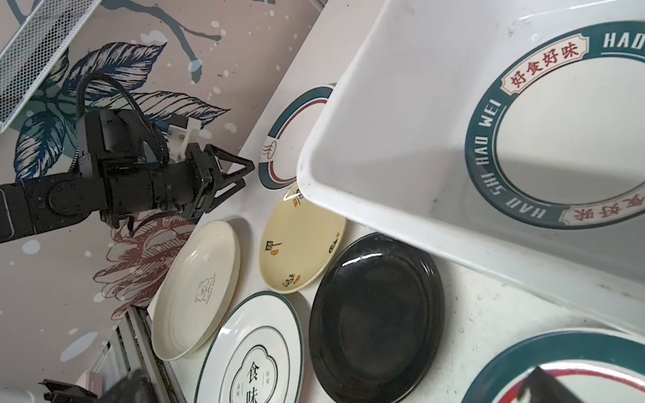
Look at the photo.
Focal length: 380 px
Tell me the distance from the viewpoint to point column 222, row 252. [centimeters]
Estimated at 61.1 cm.

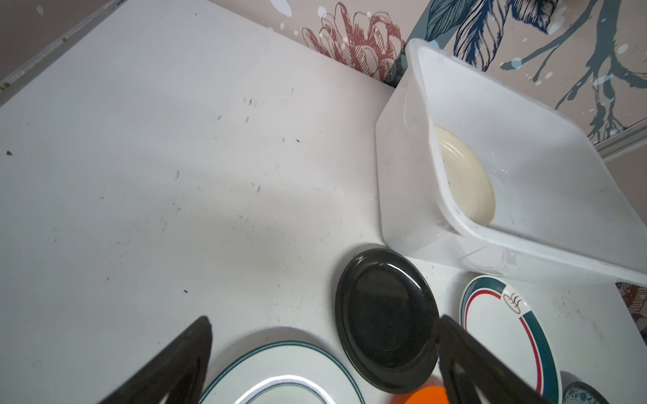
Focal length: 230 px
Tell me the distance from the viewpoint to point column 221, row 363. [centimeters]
Estimated at 21.7 cm.

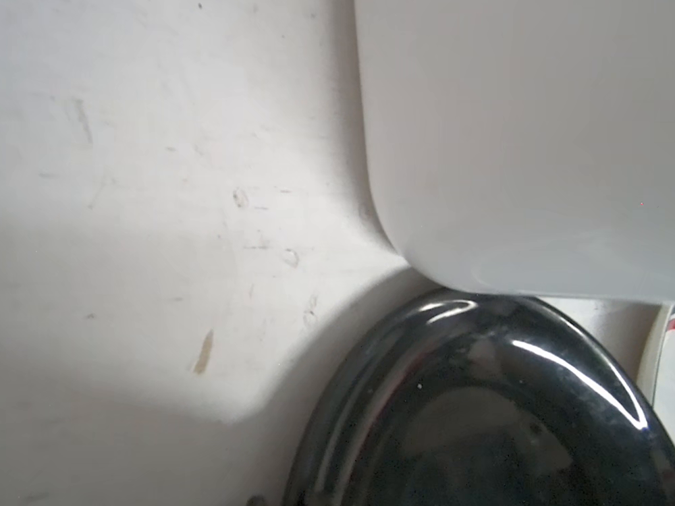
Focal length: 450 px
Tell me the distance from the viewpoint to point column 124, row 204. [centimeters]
Estimated at 8.1 cm.

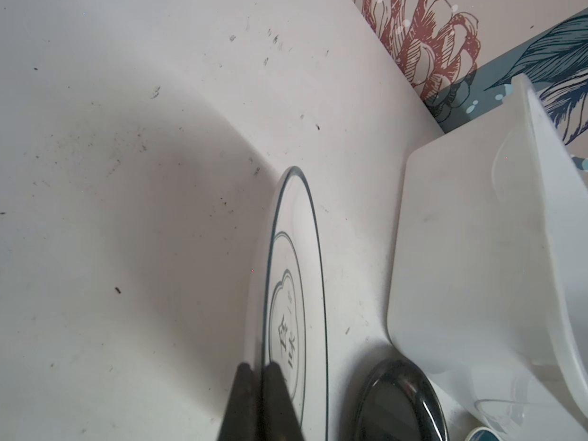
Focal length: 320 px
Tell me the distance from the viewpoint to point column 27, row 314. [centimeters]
Estimated at 14.4 cm.

